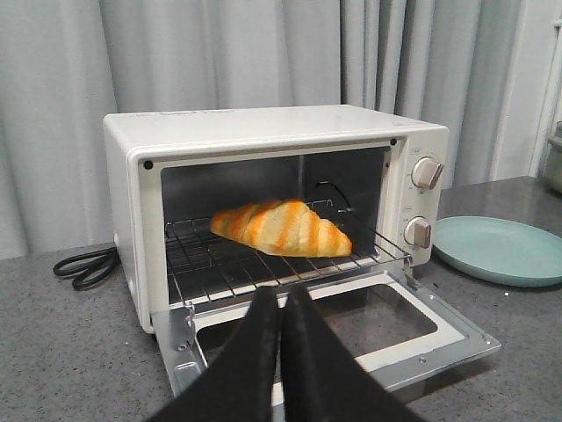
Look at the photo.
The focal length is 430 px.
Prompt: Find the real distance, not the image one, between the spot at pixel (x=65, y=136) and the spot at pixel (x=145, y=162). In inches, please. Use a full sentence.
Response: Measured point to point, the spot at pixel (x=65, y=136) and the spot at pixel (x=145, y=162) are 11.8 in apart.

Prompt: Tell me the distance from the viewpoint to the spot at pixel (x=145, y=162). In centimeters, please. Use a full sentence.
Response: The spot at pixel (x=145, y=162) has a depth from the camera of 35.8 cm.

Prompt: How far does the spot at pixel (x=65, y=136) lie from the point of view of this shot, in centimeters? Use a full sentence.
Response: Looking through the camera, the spot at pixel (x=65, y=136) is about 59.3 cm away.

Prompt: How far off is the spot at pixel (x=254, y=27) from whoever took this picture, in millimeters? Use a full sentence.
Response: Relative to the camera, the spot at pixel (x=254, y=27) sits at a depth of 663 mm.

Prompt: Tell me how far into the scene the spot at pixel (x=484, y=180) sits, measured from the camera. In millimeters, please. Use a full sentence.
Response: The spot at pixel (x=484, y=180) lies at roughly 1013 mm from the camera.

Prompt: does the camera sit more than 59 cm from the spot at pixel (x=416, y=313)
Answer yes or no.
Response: no

